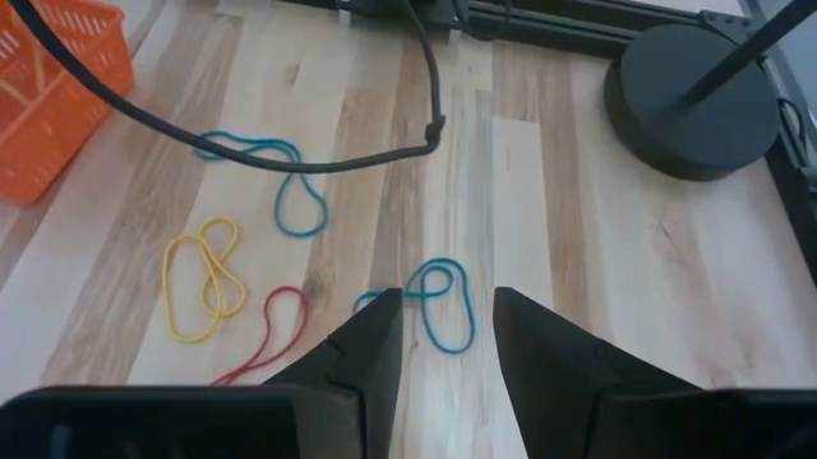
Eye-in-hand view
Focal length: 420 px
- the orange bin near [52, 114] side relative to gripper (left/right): left
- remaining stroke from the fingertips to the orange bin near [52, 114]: 17.2 cm
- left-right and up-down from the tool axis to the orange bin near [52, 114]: left by 23.6 cm, up by 3.5 cm
